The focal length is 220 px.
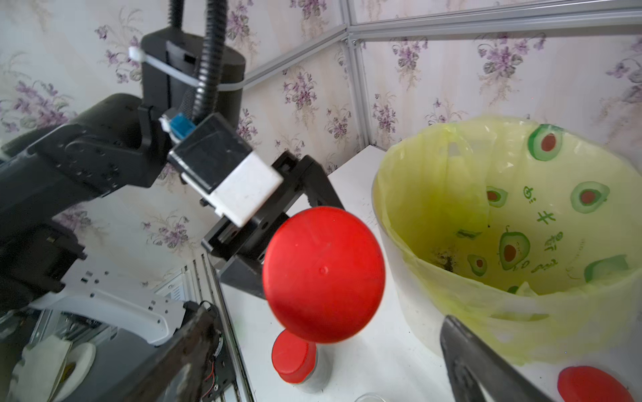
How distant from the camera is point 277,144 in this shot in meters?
0.76

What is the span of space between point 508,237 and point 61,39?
876mm

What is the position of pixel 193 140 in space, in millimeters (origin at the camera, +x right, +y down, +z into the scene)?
(-62, -26, 107)

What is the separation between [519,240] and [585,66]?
0.31m

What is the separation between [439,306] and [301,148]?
0.69 m

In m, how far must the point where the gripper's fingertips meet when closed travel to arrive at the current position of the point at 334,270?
0.03

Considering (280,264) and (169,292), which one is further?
(169,292)

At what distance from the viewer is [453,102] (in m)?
0.59

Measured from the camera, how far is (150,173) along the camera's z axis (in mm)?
192

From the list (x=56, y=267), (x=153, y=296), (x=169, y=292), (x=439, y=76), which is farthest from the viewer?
(x=169, y=292)

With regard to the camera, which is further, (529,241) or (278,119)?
(278,119)

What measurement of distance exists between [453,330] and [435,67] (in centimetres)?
65.6

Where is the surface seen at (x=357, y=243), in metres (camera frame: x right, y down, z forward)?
(0.018, 0.022, 0.119)

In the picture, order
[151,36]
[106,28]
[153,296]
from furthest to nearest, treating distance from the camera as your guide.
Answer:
[106,28] → [153,296] → [151,36]

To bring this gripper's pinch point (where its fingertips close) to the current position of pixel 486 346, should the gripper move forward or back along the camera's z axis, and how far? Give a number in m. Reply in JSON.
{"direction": "back", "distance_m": 0.021}

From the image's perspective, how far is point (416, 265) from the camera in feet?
0.74

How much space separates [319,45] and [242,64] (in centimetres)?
59.1

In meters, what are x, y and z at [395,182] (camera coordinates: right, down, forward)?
(0.111, -0.025, 0.346)

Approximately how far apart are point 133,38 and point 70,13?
9.0 centimetres

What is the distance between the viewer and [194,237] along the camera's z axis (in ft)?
2.41

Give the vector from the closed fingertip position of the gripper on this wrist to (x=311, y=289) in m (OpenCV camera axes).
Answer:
(-0.007, -0.008, 0.019)

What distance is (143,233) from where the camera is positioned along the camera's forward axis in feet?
2.12

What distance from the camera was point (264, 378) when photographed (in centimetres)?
46.4

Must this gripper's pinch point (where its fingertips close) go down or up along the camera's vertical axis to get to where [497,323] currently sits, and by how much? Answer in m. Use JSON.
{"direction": "down", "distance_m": 0.056}

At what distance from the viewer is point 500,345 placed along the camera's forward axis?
206mm

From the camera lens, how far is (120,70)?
0.49 meters

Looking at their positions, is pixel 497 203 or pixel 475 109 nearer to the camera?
pixel 497 203
